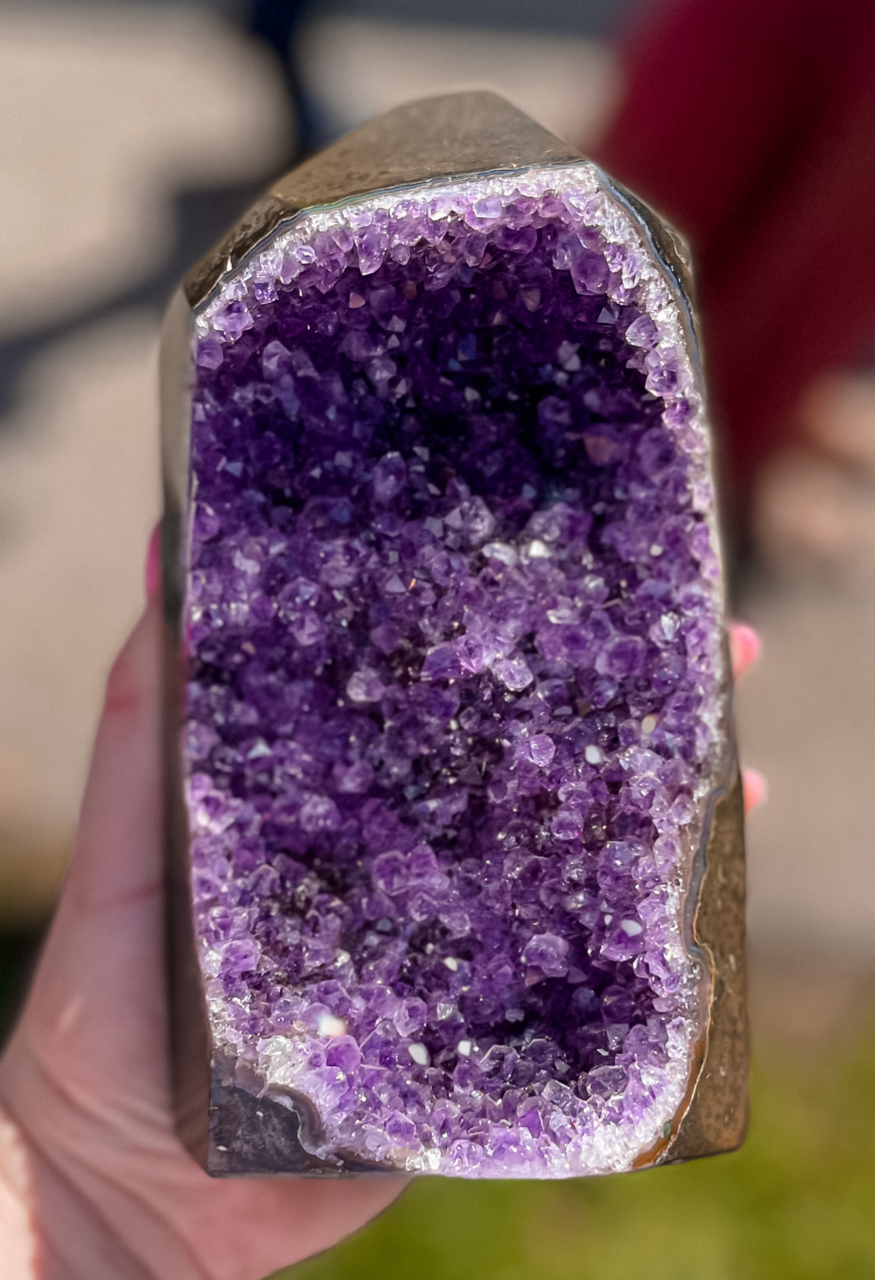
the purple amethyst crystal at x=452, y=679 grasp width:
8.1 cm
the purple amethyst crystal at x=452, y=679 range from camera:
23.6 cm
